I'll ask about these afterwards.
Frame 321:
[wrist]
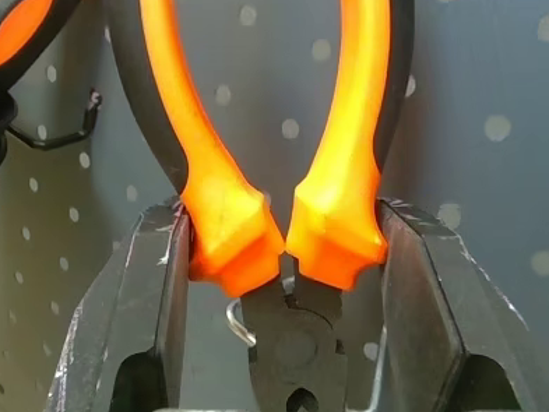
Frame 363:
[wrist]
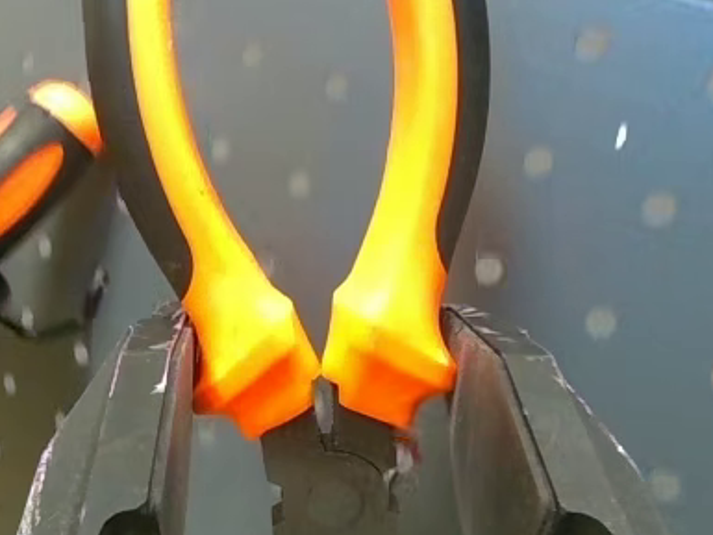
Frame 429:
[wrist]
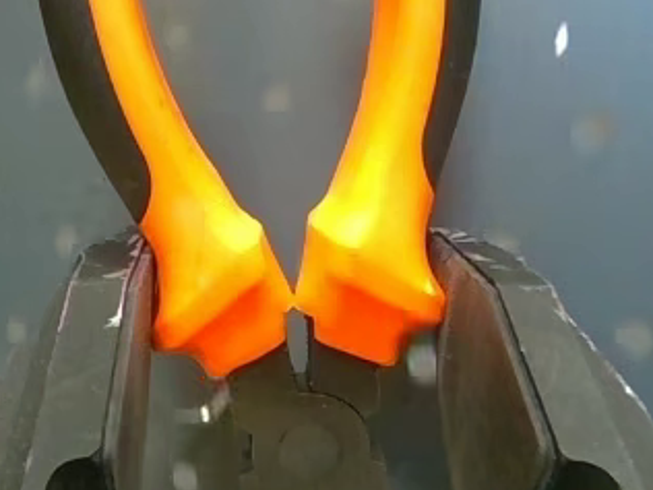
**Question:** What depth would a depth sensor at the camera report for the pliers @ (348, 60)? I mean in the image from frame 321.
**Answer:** Roughly 12.0 centimetres from the viewpoint.

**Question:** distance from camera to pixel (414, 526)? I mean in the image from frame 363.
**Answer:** Close to 17.6 centimetres.

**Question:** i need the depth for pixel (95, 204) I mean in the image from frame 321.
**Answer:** It's roughly 20.9 centimetres from the lens.

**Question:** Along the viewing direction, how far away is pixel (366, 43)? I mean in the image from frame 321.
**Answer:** Looks like 11.7 centimetres.

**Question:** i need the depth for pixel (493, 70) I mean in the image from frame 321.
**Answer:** About 12.9 centimetres from the camera.

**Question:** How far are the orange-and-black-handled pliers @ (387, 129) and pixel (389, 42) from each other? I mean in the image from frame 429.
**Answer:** Just about 1.2 centimetres.

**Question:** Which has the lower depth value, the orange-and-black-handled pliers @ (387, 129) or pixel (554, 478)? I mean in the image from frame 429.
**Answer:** Pixel (554, 478) is nearer the lens.

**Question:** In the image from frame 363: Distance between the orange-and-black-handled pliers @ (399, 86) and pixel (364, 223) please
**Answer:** Estimated: 5.3 centimetres.

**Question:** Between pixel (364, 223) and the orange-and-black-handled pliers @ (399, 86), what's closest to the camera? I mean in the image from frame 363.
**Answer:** That would be the orange-and-black-handled pliers @ (399, 86).

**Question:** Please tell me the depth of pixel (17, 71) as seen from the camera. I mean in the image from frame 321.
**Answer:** 16.6 centimetres from the camera.

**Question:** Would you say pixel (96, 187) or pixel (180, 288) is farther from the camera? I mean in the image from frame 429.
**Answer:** Pixel (96, 187).

